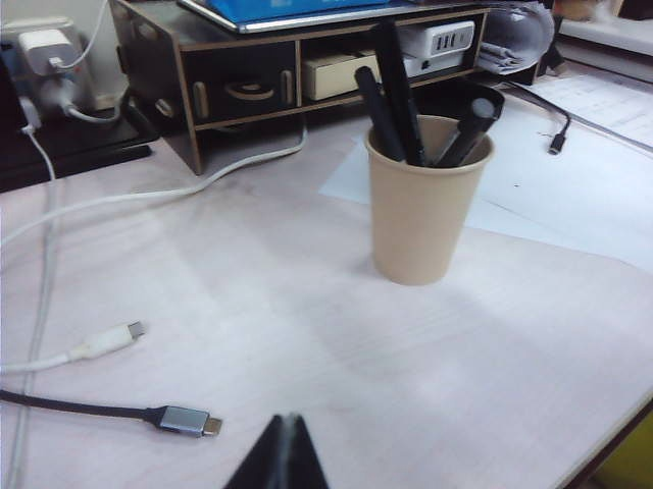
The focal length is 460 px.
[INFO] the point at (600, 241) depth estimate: 35.2 cm.
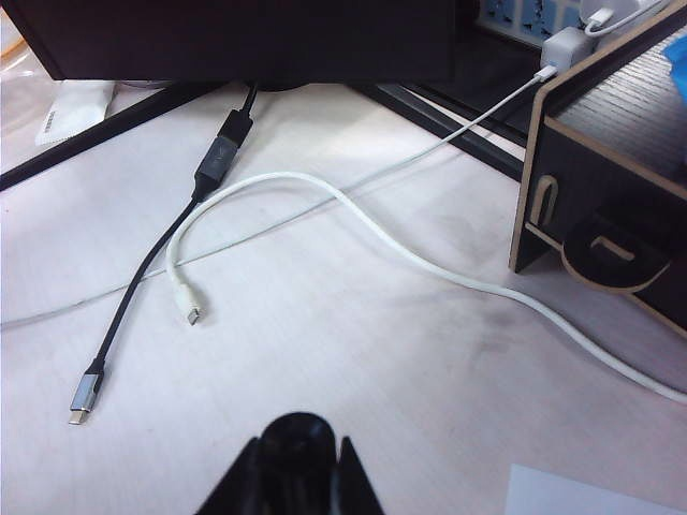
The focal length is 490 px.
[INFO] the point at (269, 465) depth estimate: 8.1 cm.
